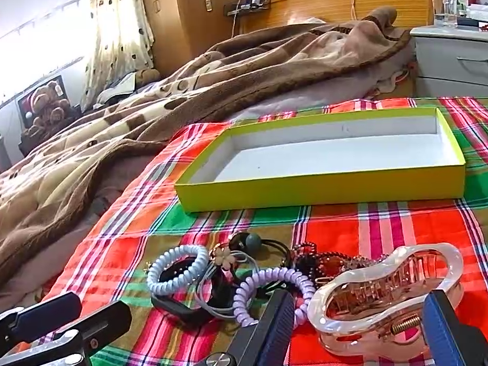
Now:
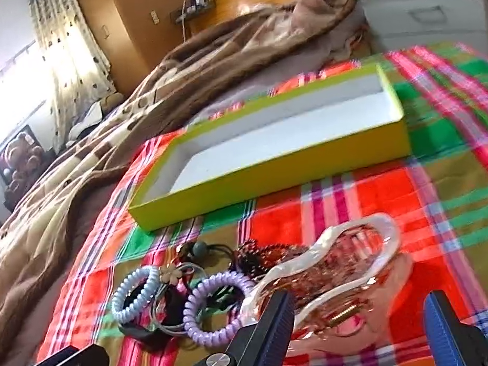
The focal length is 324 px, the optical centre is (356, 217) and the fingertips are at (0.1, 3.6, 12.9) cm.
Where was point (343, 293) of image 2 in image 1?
[412, 305]
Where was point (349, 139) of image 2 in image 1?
[409, 171]
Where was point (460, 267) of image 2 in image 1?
out of view
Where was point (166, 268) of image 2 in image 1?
[218, 252]
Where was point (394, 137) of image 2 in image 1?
[451, 179]
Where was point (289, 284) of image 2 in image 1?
[352, 290]
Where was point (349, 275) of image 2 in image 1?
[406, 292]
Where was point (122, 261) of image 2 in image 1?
[157, 234]
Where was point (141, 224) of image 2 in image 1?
[184, 203]
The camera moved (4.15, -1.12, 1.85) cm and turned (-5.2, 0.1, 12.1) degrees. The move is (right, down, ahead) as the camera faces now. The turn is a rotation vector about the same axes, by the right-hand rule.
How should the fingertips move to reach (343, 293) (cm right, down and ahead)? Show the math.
Same point in image 1: (412, 305)
Lens distortion: small
Corrected for the turn = (412, 305) rotated by (5.2, -0.1, -12.1) degrees = (424, 261)
Disparity in x = 424 - 343 = 81 px
Pixels from centre = 424 - 356 = 68 px
Depth = (focal length × move right - pixels from centre × move ahead) / disparity = (324 × 4.15 - 68 × 1.85) / 81 = (1344.6 - 125.8) / 81 = 1218.8 / 81 = 15.0 cm
Right of the camera = (x - centre x) × depth / focal length = (343 - 356) × 15.0 / 324 = -0.6 cm
Down from the camera = (y - centre y) × depth / focal length = (293 - 217) × 15.0 / 324 = 3.5 cm
Offset = (right, down, depth) - fingertips = (-0.6, 3.5, 15.0) - (0.1, 3.6, 12.9) = (-0.7, -0.1, 2.1) cm
Between the fingers? no
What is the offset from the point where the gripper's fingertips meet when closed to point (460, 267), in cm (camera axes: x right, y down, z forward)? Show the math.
Same point in image 1: out of view, so can't triangulate
Estimated depth ≈ 16.9 cm
Right of the camera ≈ 5.7 cm
Down from the camera ≈ 2.8 cm
Offset = (right, down, depth) - fingertips = (5.7, 2.8, 16.9) - (0.1, 3.6, 12.9) = (5.6, -0.8, 4.0) cm
Between the fingers? no
